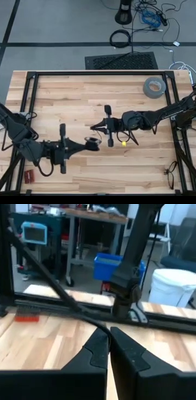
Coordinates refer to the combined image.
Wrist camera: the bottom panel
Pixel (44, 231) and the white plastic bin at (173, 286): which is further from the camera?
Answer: pixel (44, 231)
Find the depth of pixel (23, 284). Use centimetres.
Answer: about 230.2 cm
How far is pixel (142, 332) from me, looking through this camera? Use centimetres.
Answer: about 53.2 cm
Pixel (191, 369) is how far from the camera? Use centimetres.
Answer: about 42.9 cm
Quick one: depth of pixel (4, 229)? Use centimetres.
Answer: about 43.8 cm
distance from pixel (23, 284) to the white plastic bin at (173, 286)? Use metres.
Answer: about 1.817 m
